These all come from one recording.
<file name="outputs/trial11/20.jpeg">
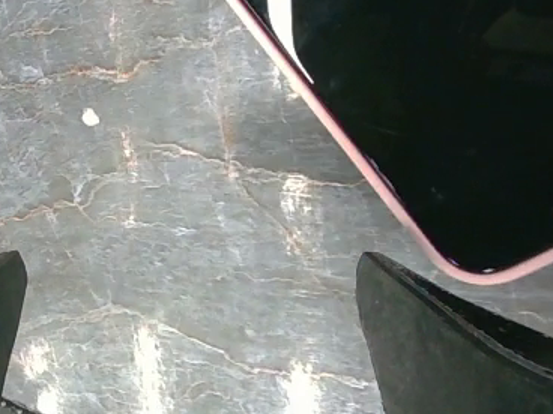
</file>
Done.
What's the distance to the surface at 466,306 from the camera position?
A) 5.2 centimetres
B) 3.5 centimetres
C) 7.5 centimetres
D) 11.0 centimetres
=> D) 11.0 centimetres
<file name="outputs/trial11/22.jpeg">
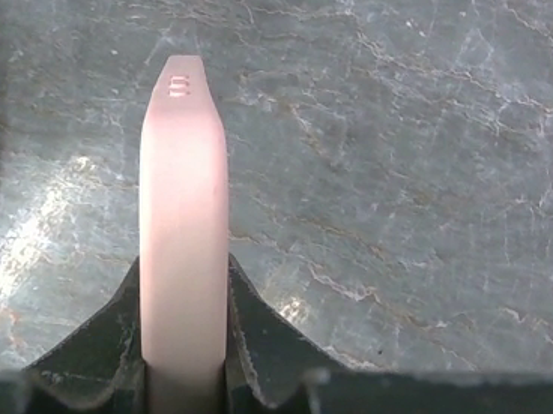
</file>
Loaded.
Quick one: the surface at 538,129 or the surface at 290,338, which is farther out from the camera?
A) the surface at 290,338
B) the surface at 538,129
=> B) the surface at 538,129
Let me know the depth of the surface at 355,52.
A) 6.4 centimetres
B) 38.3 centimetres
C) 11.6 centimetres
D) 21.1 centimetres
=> B) 38.3 centimetres
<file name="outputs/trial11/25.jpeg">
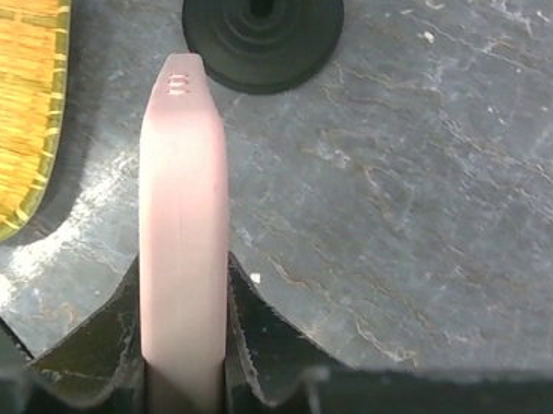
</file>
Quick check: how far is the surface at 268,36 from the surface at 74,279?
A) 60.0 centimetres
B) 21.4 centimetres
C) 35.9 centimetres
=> B) 21.4 centimetres
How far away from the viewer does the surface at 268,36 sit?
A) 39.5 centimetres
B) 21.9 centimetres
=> A) 39.5 centimetres
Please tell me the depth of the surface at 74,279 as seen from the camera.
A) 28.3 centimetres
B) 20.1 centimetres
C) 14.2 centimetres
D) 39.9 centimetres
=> D) 39.9 centimetres
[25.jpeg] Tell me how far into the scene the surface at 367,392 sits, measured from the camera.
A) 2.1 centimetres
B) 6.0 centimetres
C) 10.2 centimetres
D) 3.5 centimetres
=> D) 3.5 centimetres
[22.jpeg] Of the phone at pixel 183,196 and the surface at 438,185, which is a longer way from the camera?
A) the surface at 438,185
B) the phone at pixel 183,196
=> A) the surface at 438,185
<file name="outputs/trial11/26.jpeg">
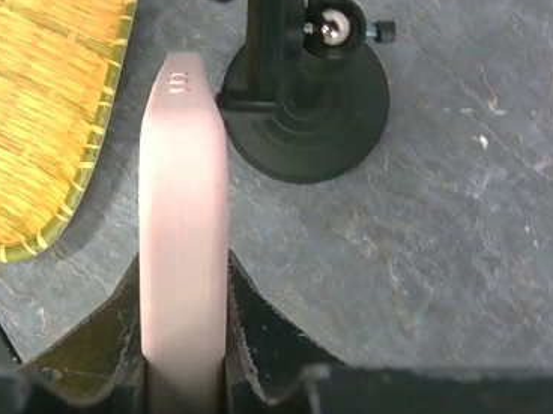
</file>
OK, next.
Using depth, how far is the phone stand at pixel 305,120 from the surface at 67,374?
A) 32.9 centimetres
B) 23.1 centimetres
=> A) 32.9 centimetres
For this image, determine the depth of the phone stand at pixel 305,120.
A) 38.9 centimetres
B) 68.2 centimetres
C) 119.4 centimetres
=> A) 38.9 centimetres
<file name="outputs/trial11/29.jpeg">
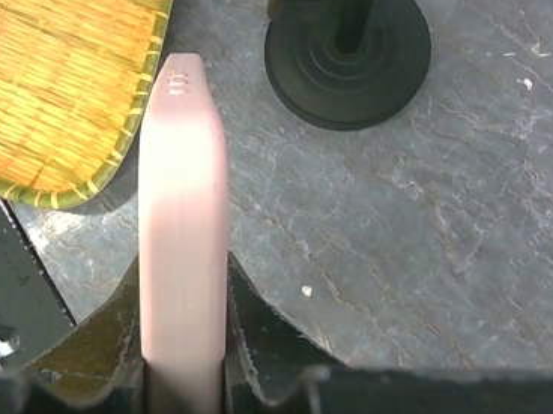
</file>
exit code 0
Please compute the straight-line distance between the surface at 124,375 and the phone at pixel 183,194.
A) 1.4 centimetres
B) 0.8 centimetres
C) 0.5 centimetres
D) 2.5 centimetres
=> D) 2.5 centimetres
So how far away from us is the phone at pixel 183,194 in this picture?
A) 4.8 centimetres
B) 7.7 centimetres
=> B) 7.7 centimetres
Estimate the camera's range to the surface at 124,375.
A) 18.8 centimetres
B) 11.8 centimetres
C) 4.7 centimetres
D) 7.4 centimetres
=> D) 7.4 centimetres
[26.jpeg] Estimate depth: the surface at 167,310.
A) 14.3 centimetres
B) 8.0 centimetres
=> B) 8.0 centimetres
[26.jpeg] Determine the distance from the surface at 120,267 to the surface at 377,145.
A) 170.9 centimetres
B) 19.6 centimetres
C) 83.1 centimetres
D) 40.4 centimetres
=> B) 19.6 centimetres
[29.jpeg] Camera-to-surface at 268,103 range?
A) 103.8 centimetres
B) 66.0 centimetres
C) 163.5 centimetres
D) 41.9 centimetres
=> D) 41.9 centimetres
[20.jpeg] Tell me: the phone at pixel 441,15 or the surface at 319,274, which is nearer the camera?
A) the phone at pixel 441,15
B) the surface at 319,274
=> A) the phone at pixel 441,15
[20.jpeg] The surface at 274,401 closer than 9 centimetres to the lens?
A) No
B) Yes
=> A) No
